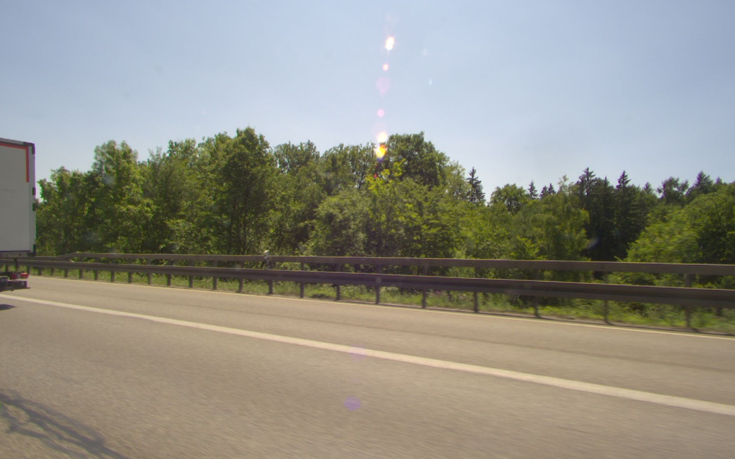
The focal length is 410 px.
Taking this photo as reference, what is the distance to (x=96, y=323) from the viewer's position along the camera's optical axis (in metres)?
7.91

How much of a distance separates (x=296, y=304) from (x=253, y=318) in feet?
6.71

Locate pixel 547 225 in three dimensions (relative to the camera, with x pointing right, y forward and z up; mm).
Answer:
(14491, 33488, 285)

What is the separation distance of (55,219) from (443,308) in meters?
40.1

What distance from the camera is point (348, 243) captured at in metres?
19.1

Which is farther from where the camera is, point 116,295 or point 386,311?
point 116,295

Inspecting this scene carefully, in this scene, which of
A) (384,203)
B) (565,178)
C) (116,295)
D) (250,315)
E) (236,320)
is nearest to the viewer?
(236,320)

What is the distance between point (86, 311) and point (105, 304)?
1.10 m

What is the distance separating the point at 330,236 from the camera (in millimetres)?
19626

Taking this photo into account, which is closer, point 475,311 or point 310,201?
point 475,311

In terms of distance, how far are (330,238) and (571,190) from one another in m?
21.4

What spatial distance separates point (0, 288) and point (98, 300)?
2063 millimetres

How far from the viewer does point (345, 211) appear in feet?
66.0

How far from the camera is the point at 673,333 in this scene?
7.03 m

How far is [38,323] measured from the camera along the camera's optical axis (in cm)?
789

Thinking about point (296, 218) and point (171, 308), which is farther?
point (296, 218)

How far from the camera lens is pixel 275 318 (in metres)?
8.42

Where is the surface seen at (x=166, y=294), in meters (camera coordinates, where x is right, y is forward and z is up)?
(-6.12, 12.49, -1.90)

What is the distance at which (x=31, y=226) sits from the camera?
32.7 ft

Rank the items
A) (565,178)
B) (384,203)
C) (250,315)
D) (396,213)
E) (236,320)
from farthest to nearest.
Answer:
(565,178), (384,203), (396,213), (250,315), (236,320)

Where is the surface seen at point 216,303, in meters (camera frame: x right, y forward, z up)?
(-3.89, 10.60, -1.83)

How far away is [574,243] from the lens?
3214 centimetres

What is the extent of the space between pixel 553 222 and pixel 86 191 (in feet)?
124
